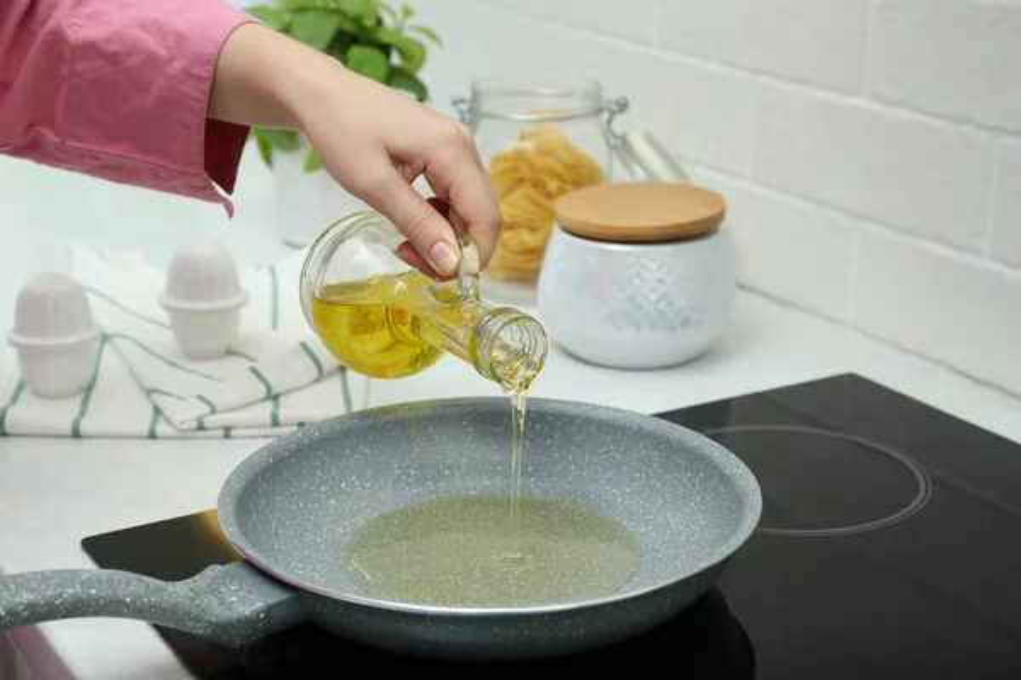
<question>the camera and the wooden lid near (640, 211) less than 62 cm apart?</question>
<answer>no</answer>
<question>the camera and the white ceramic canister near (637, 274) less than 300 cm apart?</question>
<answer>yes</answer>
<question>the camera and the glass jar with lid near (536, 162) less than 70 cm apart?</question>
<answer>no</answer>
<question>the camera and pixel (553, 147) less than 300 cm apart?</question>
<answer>yes</answer>
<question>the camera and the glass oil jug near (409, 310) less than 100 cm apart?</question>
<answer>no</answer>
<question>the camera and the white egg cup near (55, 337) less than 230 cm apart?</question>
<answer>yes</answer>
